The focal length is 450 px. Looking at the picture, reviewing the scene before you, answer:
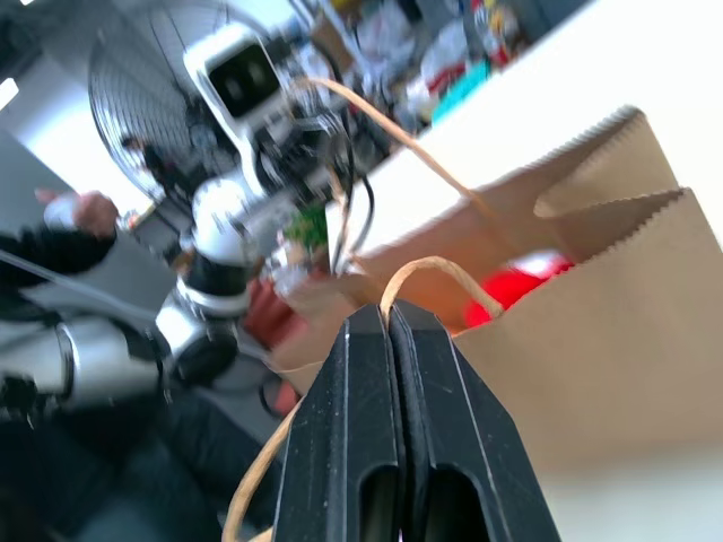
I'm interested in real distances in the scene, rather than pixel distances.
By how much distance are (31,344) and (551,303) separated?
13.86 inches

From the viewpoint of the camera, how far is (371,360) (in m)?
0.070

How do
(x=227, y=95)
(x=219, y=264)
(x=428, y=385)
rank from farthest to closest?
(x=219, y=264), (x=227, y=95), (x=428, y=385)

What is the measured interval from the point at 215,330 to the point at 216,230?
92 millimetres

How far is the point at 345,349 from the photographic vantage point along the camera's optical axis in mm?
74

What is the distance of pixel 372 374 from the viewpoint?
0.068m

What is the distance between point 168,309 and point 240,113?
0.651 feet

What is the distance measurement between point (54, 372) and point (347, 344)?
1.115ft

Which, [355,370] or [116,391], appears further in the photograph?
[116,391]

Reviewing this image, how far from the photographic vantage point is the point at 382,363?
0.070 metres

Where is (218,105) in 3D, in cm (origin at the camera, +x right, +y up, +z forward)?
(-8.2, 9.7, 26.5)

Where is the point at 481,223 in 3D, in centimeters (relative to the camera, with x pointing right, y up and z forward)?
(7.5, 2.7, 26.8)

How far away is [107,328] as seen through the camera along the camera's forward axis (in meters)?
0.360

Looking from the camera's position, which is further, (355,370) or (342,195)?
(342,195)

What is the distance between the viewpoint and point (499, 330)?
156mm

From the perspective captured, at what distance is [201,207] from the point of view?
0.350 meters

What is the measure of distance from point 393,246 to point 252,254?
0.452ft

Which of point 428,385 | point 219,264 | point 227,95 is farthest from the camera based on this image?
point 219,264

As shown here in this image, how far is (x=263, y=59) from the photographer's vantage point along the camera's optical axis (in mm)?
262

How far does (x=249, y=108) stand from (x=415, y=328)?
233 mm

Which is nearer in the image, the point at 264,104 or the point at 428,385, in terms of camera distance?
the point at 428,385

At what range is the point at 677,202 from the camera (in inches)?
4.96

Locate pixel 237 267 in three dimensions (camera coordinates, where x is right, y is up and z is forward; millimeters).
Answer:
(-97, 1, 369)
